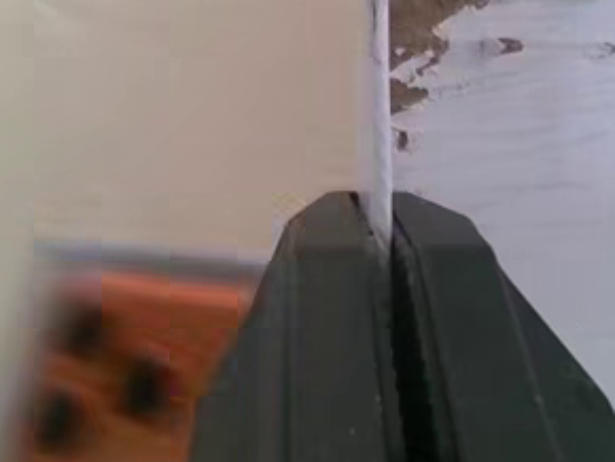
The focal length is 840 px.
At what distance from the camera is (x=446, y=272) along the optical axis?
0.249 ft

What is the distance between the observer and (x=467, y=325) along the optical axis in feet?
0.233

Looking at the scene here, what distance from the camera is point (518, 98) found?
146 millimetres

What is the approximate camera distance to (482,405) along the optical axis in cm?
6.5

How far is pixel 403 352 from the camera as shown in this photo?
7.5 centimetres

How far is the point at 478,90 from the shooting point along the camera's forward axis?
0.147m

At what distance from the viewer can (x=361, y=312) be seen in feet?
0.236

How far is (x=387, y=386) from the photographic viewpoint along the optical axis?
0.067 metres
